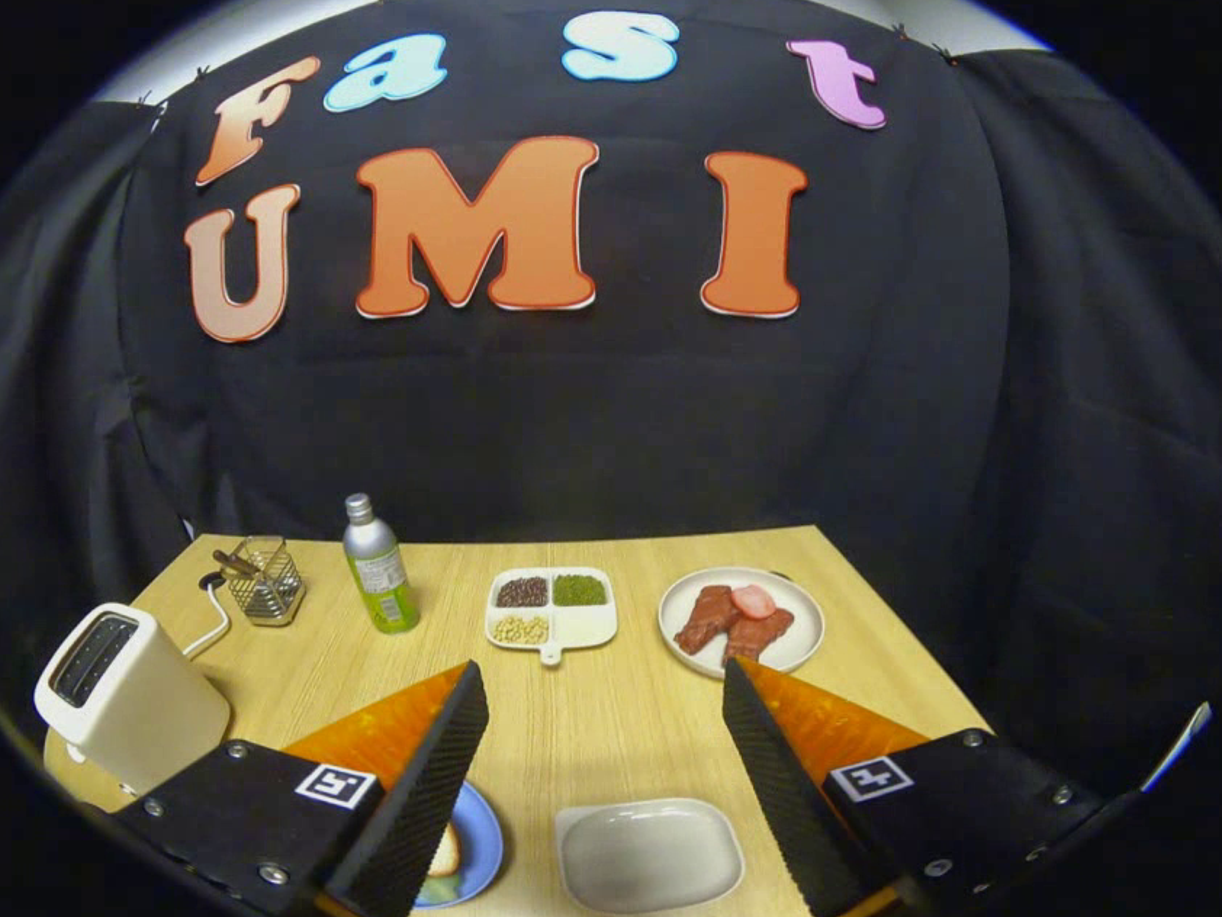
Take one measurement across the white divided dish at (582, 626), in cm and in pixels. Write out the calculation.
Physical span: about 16.2 cm
Opposite edges: (485, 616), (616, 616)
Span in the image = 616 - 485 = 131 px
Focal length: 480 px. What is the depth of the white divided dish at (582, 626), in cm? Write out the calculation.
Depth = focal length * physical span / span in the image = 480 * 16.2 / 131 = 59.4 cm
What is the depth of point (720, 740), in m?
0.39
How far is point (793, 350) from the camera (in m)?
0.69
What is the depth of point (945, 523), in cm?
82.3
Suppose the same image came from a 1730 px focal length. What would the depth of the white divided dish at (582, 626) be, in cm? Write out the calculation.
Depth = focal length * physical span / span in the image = 1730 * 16.2 / 131 = 213.9 cm
